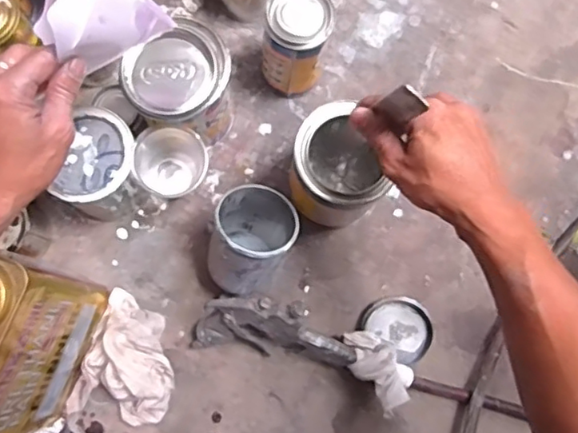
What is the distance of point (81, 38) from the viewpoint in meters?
0.413

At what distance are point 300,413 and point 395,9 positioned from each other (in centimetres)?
51.4

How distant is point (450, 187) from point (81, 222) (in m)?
0.453

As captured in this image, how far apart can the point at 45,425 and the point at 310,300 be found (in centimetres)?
32.3

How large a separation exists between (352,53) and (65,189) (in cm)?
39.0

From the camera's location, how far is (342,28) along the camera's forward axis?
2.451 ft

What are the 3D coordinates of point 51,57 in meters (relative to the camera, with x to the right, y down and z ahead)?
(-0.172, -0.115, 0.412)

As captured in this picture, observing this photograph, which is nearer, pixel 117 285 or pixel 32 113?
pixel 32 113

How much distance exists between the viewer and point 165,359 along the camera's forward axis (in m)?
0.636

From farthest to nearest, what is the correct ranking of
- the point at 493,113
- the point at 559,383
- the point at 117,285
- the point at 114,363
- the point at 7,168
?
the point at 493,113
the point at 117,285
the point at 114,363
the point at 7,168
the point at 559,383

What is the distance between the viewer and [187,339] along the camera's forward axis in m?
0.664

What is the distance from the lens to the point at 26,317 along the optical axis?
0.448 metres

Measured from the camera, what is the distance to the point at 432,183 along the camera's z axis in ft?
1.370

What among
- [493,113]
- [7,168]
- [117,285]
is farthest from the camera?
[493,113]

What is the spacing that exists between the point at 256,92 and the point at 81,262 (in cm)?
29.7

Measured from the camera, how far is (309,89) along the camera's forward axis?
72.4 centimetres

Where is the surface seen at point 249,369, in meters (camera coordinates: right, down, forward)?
(-0.046, 0.176, 0.667)

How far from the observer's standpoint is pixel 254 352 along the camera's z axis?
673 millimetres

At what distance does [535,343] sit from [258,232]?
0.342m

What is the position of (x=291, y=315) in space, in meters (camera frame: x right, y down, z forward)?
(0.002, 0.097, 0.567)

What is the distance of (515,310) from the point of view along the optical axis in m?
0.375

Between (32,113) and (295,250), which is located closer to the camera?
(32,113)
